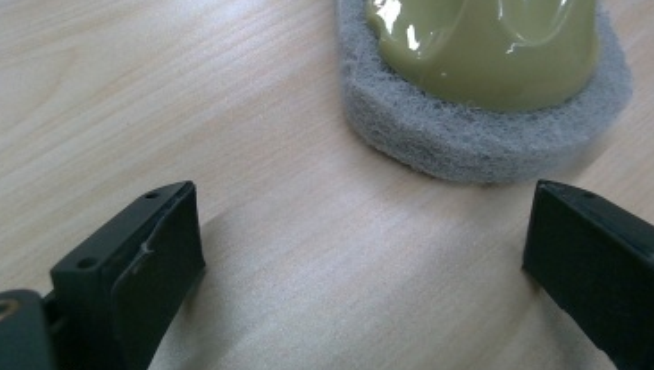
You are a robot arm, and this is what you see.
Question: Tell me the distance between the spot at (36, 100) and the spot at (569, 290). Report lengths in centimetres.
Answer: 15.7 centimetres

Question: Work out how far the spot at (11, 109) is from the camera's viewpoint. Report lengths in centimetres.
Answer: 12.2 centimetres

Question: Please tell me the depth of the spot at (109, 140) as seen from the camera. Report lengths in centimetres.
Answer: 11.7 centimetres

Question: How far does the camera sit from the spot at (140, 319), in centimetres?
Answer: 6.5 centimetres

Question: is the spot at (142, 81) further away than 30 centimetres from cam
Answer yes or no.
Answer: no

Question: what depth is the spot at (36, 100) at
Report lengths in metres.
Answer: 0.124 metres

